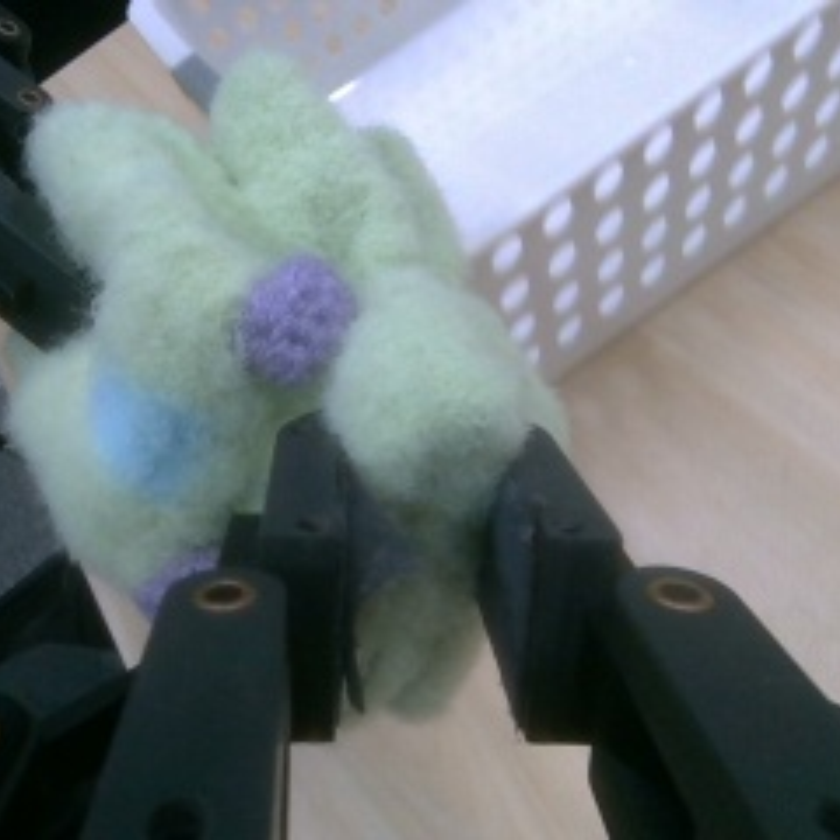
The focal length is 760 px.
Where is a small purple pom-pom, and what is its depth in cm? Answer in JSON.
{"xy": [295, 320], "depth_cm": 8.7}
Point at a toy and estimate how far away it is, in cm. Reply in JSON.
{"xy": [267, 239], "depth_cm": 9.7}
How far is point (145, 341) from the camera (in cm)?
8.7
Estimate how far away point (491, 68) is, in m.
0.322
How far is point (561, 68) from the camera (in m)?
0.307
